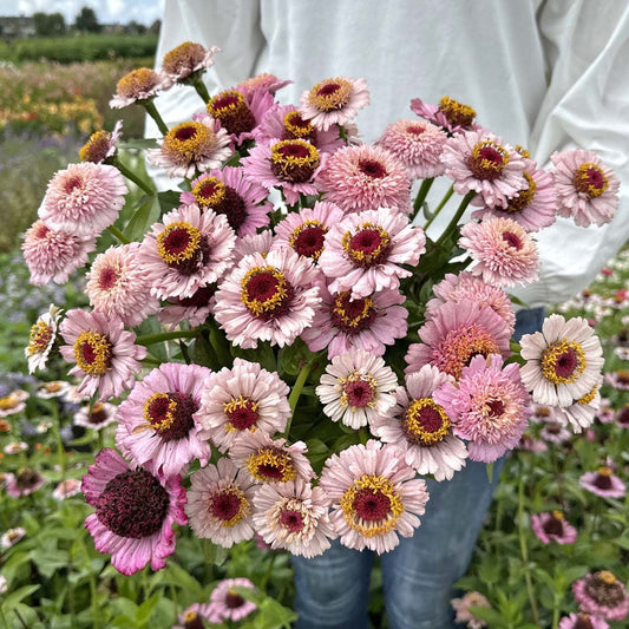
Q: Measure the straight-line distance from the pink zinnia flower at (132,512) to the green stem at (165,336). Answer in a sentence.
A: They're about 11.6 cm apart.
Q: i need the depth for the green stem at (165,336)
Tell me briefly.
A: Close to 59.9 cm.
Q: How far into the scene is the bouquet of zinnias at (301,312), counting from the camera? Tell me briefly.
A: Roughly 53.9 cm.
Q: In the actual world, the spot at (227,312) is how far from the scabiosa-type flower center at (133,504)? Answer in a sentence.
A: The distance is about 12.7 cm.
